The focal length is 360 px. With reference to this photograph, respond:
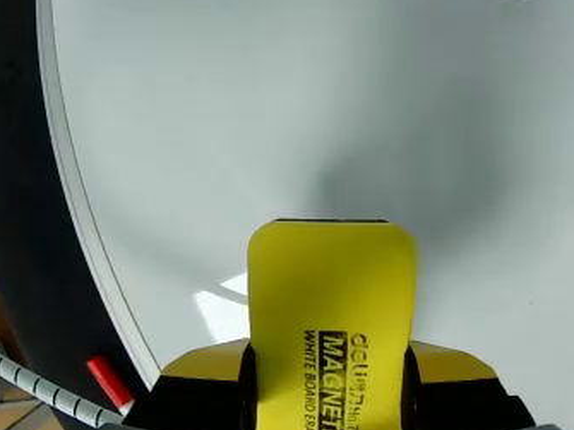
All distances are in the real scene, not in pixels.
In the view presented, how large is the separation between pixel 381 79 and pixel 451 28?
5.2 cm

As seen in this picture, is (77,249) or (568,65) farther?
(77,249)

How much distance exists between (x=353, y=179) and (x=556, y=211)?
0.119m

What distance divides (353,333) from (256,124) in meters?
0.123

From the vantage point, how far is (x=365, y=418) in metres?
0.091

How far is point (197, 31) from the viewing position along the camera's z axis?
7.15 inches

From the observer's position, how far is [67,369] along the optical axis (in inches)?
8.61

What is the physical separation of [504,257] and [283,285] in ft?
0.454

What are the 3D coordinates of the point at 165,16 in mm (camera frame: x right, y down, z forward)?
(-76, -116, 184)

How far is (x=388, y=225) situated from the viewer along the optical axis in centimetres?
9.3

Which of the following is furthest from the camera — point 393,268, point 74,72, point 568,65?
point 74,72

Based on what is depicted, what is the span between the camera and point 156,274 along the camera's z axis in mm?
195

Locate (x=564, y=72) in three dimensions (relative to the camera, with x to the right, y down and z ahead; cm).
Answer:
(16.1, -8.2, 15.3)

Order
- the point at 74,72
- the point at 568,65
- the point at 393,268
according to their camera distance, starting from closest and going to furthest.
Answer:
the point at 393,268, the point at 568,65, the point at 74,72

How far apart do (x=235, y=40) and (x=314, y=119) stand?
6.3 cm

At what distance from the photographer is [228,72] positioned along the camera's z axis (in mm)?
181

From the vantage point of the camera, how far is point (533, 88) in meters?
0.158

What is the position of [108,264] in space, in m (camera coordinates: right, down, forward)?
(-0.109, 0.031, 0.200)

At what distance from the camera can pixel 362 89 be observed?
172 millimetres

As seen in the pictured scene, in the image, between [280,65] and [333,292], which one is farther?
[280,65]

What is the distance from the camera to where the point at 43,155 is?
0.204 m

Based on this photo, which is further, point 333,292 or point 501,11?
point 501,11

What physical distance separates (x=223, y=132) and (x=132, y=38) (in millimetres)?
89
